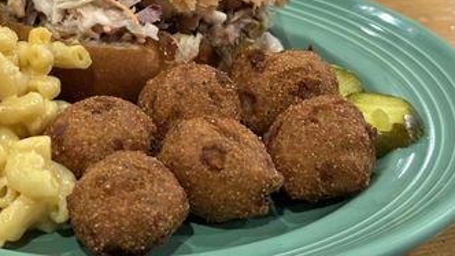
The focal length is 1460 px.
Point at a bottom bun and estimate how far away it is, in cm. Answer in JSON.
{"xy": [108, 69], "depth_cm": 55.7}
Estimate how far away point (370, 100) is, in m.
0.55
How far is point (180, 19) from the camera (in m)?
0.57
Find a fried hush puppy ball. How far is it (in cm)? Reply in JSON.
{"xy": [221, 169], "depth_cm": 49.0}
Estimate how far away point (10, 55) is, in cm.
53.4
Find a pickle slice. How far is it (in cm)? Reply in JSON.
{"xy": [389, 121], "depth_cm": 52.7}
